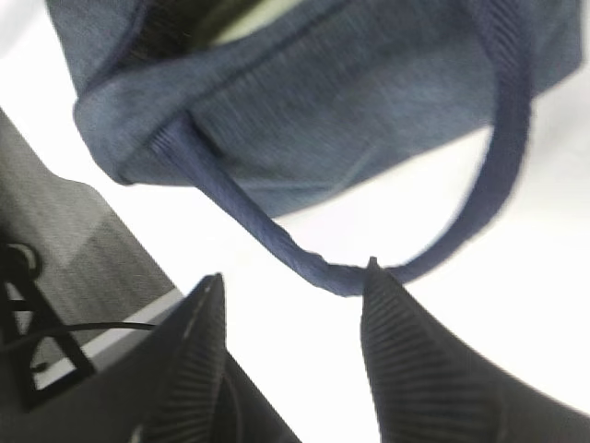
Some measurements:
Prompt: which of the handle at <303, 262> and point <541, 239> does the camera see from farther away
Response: point <541, 239>

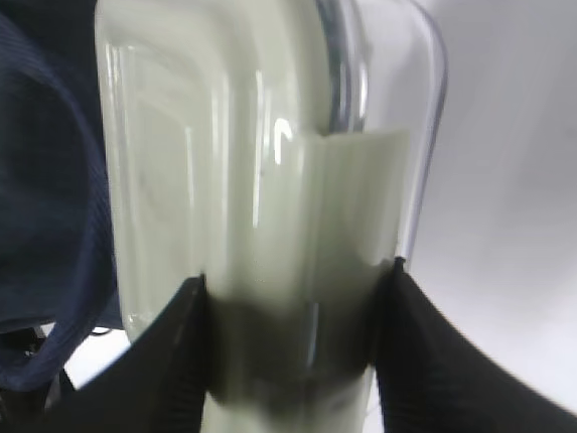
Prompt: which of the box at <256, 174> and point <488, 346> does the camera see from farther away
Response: point <488, 346>

